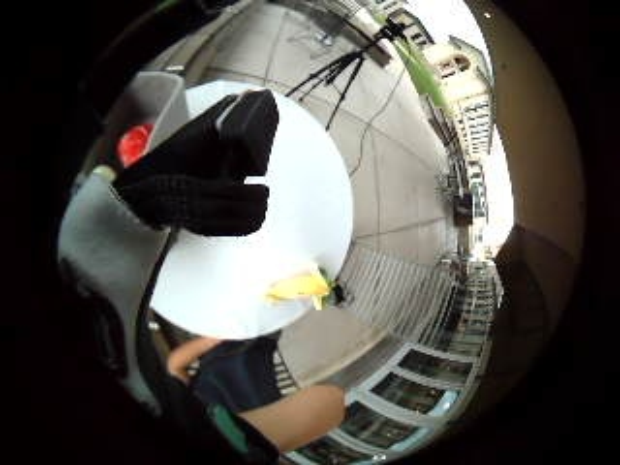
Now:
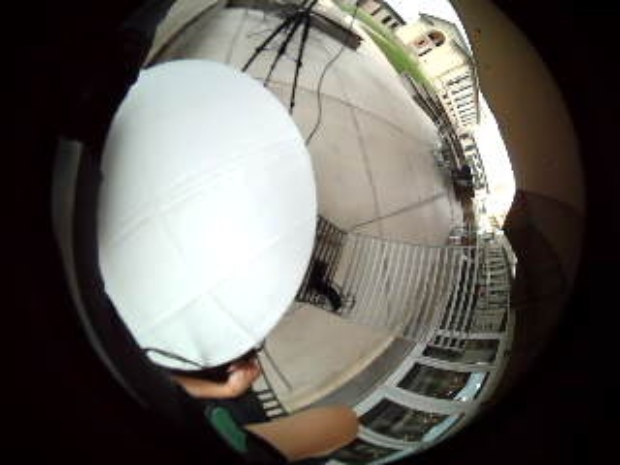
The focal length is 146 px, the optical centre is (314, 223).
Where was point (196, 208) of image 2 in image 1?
[288, 227]
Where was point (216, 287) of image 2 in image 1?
[291, 276]
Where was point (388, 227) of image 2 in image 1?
[386, 243]
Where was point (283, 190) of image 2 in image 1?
[335, 221]
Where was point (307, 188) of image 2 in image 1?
[347, 220]
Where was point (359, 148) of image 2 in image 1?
[372, 169]
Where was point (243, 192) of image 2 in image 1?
[314, 220]
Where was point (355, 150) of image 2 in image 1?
[369, 170]
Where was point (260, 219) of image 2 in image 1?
[322, 237]
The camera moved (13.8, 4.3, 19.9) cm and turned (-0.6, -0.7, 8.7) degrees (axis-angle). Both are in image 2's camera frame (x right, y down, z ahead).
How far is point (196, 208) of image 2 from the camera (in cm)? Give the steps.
In image 1: (288, 227)
Lens distortion: too large to triangulate
Estimated depth ≈ 21.1 cm
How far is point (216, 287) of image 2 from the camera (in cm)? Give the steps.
In image 1: (291, 276)
Lens distortion: too large to triangulate
Estimated depth ≈ 21.8 cm
